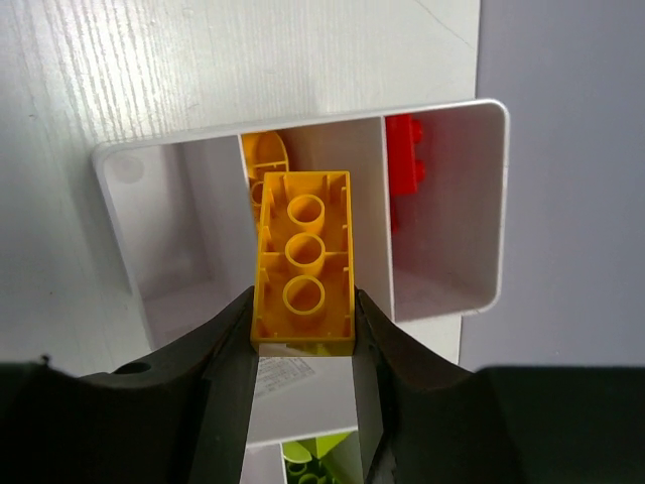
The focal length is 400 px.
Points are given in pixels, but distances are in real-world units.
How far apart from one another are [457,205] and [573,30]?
0.189m

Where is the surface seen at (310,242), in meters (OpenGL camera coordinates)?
(-0.004, 0.002, -0.134)

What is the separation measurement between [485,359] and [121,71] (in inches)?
15.42

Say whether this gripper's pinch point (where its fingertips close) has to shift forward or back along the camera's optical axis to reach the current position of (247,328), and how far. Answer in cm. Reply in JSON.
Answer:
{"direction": "back", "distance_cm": 3.6}

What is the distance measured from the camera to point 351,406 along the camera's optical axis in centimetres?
21.1

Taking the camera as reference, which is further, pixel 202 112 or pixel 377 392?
pixel 202 112

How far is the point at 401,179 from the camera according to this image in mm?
162

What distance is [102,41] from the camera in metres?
0.189

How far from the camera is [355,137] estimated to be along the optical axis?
0.540 ft

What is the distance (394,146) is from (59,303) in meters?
0.189

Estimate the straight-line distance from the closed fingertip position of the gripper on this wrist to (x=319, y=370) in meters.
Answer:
0.111

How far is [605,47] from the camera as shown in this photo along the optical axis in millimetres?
258

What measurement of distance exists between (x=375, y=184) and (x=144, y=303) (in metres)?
0.154

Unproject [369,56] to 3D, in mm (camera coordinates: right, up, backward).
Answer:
(32, 132, -272)

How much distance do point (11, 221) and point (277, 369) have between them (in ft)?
0.532

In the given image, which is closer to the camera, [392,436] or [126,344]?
[392,436]

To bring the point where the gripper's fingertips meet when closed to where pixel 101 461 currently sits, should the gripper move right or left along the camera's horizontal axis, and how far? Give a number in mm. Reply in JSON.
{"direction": "left", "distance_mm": 20}

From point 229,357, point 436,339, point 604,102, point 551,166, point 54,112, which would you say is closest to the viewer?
point 229,357

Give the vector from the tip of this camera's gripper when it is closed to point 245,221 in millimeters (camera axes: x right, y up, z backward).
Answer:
(-26, 28, -14)

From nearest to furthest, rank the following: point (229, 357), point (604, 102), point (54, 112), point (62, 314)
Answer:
point (229, 357) → point (54, 112) → point (62, 314) → point (604, 102)

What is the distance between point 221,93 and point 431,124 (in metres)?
0.121

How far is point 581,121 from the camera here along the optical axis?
27.9 centimetres

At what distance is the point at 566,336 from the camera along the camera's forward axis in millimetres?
323

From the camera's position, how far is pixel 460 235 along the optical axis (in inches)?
7.58

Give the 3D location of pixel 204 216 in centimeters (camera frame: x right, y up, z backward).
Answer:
(-6.6, 1.7, -21.8)

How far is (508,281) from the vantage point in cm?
35.8

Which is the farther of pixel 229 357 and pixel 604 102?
pixel 604 102
